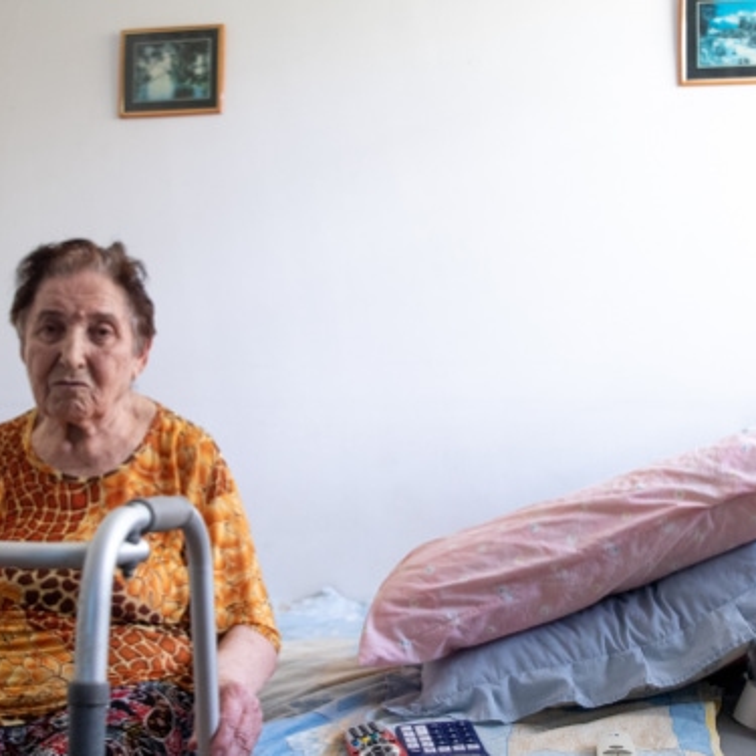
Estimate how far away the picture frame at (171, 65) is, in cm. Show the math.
Endpoints: (119, 71), (223, 71)
Actual size ≈ 26.5 cm
Size in pixels = 223 - 119 = 104 px
Focal length ≈ 920 px
Depth = focal length * actual size / size in pixels = 920 * 26.5 / 104 = 234.4 cm
